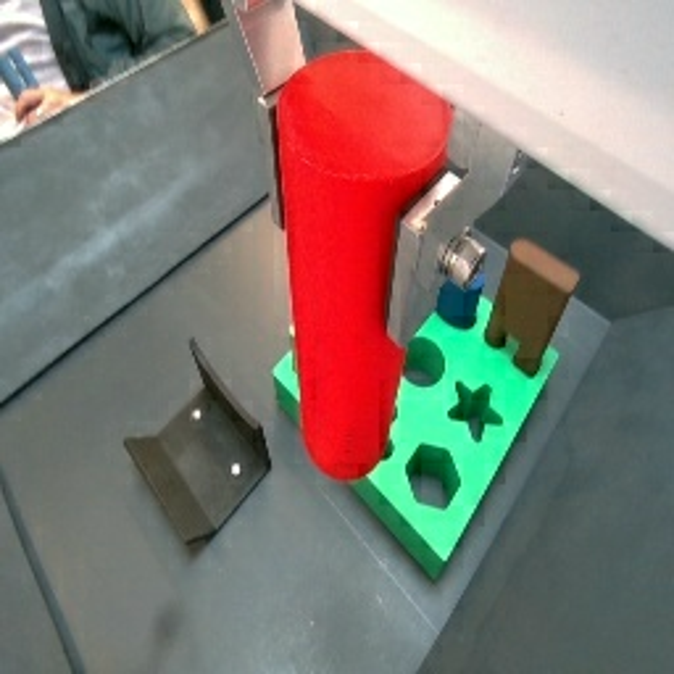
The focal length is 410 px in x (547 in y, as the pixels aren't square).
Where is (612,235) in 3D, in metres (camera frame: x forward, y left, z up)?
(0.501, -0.348, 0.093)

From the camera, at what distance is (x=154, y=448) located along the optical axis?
1.495 ft

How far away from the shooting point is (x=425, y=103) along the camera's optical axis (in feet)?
0.385

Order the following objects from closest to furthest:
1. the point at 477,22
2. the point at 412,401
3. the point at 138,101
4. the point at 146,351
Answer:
1. the point at 477,22
2. the point at 412,401
3. the point at 146,351
4. the point at 138,101

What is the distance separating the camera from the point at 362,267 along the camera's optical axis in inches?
4.83

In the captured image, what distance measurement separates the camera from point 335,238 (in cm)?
11.7

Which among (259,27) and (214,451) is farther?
(214,451)

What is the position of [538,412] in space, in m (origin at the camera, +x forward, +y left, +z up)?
(0.479, -0.245, -0.066)

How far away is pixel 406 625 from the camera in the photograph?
38.0 cm

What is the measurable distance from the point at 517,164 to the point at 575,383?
1.592 ft

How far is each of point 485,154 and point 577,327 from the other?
53.0cm

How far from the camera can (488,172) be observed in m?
0.092

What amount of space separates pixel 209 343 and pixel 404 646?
352mm

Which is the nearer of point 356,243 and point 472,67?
point 472,67

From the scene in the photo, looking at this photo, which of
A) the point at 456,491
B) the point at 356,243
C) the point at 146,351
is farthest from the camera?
the point at 146,351

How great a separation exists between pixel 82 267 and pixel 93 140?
135 mm

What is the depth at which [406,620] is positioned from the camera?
382 millimetres

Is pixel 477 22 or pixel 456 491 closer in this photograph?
pixel 477 22

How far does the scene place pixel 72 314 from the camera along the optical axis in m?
0.546

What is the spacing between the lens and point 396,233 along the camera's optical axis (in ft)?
0.387

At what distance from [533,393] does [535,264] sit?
0.363ft

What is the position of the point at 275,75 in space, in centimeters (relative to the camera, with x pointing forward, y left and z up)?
(13.3, 1.8, 6.4)

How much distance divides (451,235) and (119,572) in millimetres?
439
